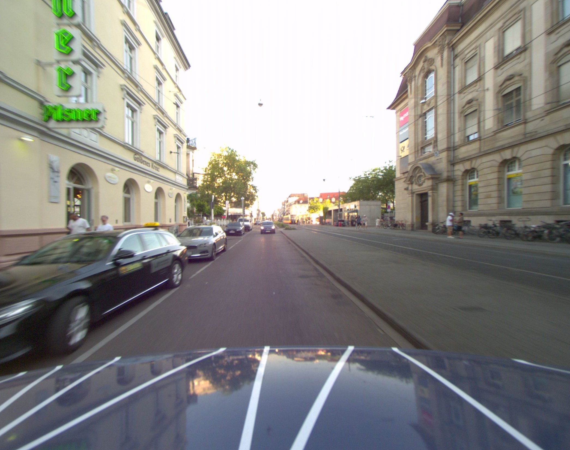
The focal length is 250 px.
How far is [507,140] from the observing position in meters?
18.5

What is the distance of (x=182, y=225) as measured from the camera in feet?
68.0

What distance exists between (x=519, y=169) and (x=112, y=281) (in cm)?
2427

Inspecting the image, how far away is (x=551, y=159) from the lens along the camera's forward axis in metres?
15.9

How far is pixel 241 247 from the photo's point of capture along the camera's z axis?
15.7 metres

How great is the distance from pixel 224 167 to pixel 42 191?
42618mm

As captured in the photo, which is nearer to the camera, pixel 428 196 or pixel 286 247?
pixel 286 247

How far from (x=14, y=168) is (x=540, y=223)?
2508 cm

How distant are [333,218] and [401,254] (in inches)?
2145

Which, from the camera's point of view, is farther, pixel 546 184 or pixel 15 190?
pixel 546 184

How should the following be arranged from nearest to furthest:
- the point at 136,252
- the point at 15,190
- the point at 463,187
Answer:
the point at 136,252
the point at 15,190
the point at 463,187

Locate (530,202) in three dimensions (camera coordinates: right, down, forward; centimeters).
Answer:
(1558, -147, 1707)

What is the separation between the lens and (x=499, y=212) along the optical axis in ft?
63.0

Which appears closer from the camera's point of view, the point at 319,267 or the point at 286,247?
the point at 319,267

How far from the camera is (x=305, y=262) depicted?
983 cm

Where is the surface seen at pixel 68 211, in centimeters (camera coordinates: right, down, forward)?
(-851, -51, 913)

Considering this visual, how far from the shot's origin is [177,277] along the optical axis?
597 centimetres

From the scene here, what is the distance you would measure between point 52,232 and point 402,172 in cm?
3476

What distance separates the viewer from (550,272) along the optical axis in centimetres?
778

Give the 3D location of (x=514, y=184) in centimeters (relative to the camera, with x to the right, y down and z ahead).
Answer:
(1601, -285, 1870)

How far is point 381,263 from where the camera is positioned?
834 cm

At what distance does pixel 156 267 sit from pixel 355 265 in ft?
19.2

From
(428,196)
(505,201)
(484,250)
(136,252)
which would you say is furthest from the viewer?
(428,196)
